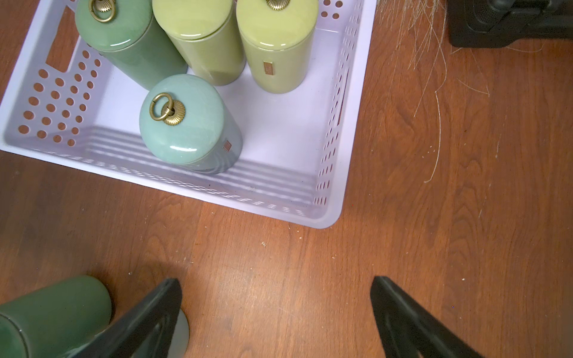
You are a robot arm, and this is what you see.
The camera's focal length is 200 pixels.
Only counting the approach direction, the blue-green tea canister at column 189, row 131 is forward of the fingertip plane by 4.2 inches.
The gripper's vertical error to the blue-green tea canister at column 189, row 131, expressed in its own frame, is 1.7 inches up.
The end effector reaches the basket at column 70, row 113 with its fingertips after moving 10.1 inches to the left, 1.7 inches up and 7.4 inches forward.
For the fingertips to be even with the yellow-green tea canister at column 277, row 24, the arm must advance 6.2 inches.
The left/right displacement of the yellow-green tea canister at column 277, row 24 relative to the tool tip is 0.1 inches to the left.
